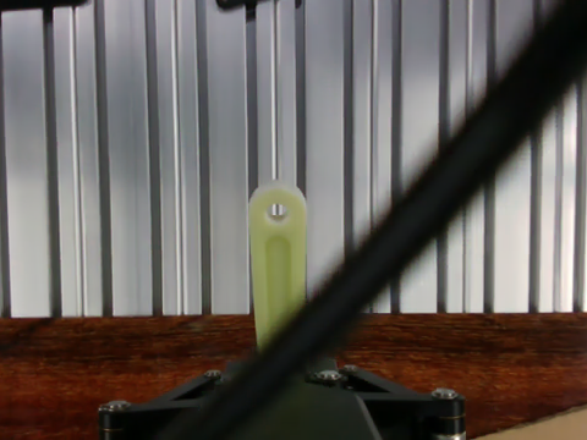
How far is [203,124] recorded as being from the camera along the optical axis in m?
0.448

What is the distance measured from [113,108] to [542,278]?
0.384 metres

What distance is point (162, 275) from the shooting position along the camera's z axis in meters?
0.449

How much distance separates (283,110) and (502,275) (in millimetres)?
232

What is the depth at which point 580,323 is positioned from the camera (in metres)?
0.480

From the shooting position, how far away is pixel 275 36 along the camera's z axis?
450mm

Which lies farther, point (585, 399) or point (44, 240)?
point (585, 399)

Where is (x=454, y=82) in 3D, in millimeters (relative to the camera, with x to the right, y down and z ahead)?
(133, -114, 464)

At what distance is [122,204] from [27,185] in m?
0.075

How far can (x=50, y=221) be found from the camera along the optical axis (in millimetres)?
440

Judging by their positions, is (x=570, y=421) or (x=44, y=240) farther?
(x=570, y=421)

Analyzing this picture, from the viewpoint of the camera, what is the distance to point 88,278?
0.444 m

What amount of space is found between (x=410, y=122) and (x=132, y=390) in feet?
1.039

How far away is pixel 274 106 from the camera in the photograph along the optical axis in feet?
1.484

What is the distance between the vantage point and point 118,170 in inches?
17.44

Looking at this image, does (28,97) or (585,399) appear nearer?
(28,97)

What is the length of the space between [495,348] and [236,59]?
325mm

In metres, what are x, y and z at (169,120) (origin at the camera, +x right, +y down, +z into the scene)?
(-0.100, -0.080, 0.445)

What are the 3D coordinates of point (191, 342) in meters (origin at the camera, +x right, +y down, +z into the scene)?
(-0.084, 0.101, 0.450)

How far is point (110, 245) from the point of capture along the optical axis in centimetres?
44.5
